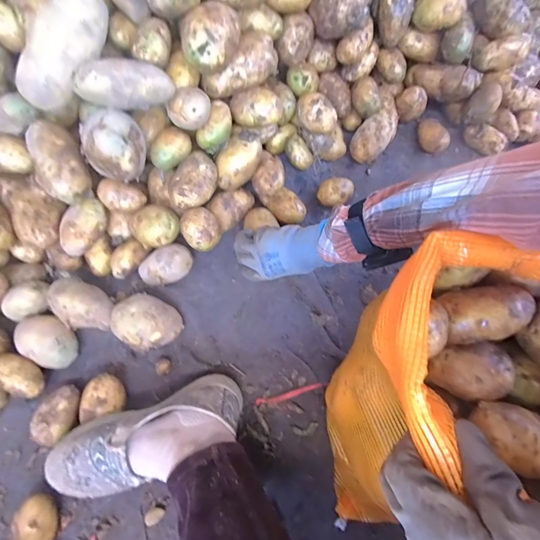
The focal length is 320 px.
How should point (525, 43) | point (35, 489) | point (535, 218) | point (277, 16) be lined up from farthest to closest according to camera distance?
point (525, 43)
point (277, 16)
point (35, 489)
point (535, 218)

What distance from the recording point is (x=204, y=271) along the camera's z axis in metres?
0.553

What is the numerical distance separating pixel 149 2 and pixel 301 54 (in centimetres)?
26.0

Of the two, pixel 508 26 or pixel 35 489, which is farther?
pixel 508 26

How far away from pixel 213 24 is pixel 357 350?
46.6 cm

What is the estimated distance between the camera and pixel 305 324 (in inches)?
20.15

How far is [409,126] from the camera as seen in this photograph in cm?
67.9

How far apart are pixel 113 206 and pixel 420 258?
44.0 cm

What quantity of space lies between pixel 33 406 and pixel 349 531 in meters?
0.458

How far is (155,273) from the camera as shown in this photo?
1.682 ft

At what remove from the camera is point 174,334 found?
1.585 ft

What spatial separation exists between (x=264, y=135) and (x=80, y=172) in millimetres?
306

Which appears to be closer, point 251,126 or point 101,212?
point 101,212

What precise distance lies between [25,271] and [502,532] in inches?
24.82

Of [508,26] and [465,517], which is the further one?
[508,26]

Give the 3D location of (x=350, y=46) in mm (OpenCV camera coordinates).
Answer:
(144, -400, 577)

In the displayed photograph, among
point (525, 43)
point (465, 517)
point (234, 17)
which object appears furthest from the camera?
point (525, 43)

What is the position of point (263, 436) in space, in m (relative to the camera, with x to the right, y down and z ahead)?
(-0.009, 0.231, 0.449)

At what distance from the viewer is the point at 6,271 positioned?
506 millimetres

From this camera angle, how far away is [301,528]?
402mm

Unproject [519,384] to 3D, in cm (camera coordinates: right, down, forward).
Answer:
(24.2, 11.1, 31.2)

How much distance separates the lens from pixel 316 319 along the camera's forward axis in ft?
1.679

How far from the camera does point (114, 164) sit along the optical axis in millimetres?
456
